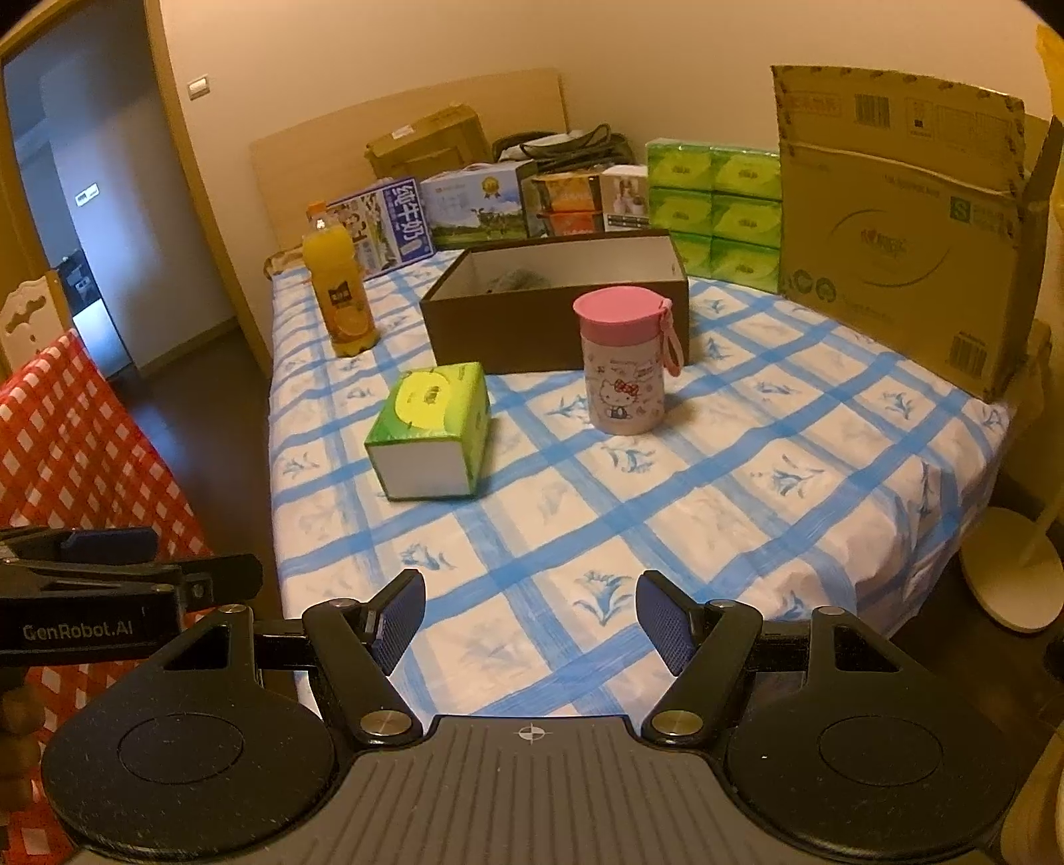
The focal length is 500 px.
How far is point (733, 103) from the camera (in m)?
1.11
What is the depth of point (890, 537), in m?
0.36
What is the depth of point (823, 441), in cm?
46.4
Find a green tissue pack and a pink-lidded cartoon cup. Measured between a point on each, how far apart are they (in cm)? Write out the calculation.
Green tissue pack: pixel (433, 426), depth ≈ 45.5 cm
Pink-lidded cartoon cup: pixel (622, 359), depth ≈ 47.6 cm
Gap across the image ≈ 19.2 cm
Depth gap = 47.6 − 45.5 = 2.1 cm
Straight-line distance = √(gap across the image² + depth gap²) = √(19.2² + 2.1²) = 19.3 cm
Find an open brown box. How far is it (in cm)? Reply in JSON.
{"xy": [558, 312], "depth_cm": 59.0}
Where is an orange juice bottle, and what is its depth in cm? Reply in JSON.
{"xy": [339, 299], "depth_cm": 75.6}
